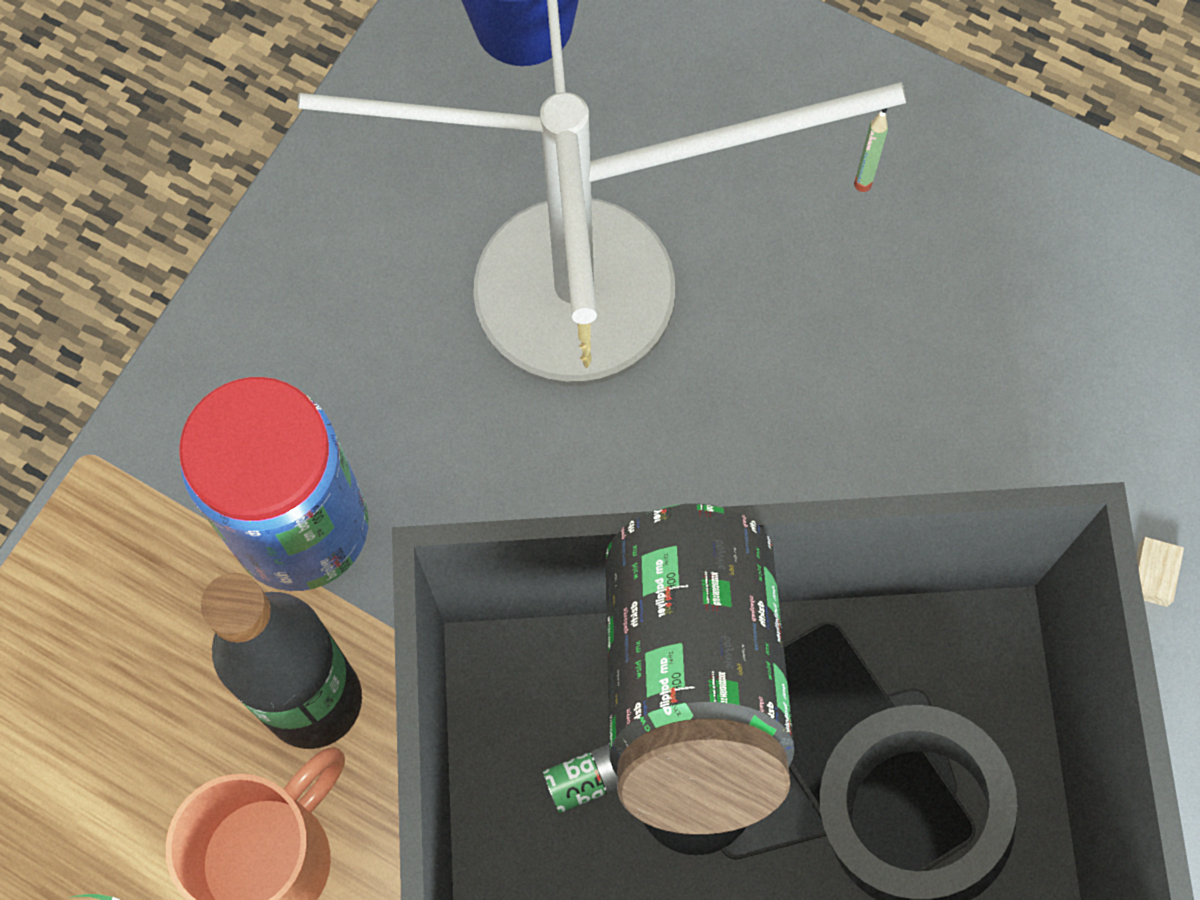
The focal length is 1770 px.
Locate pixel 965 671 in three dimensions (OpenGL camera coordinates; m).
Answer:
(0.218, -0.132, -1.055)

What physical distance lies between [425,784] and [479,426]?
0.936 feet

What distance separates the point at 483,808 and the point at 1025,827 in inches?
12.38

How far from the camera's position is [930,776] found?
1.02 meters

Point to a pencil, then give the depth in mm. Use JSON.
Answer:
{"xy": [871, 153], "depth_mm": 989}

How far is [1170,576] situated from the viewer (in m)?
1.06

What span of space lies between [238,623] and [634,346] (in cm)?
37.0

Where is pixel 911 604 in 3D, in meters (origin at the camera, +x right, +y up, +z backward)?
(0.188, -0.093, -1.069)

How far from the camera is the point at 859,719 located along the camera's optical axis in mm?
1031

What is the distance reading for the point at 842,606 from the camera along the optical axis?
3.507 ft

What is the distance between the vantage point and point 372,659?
106.4 cm

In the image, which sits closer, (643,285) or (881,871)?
(881,871)

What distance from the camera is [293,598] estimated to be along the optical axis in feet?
3.04

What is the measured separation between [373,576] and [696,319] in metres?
0.26

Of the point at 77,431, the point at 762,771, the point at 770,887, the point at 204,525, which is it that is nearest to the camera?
the point at 762,771

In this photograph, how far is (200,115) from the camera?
1969 millimetres

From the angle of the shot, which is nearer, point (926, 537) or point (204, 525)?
point (926, 537)

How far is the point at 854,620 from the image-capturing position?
1.07 meters
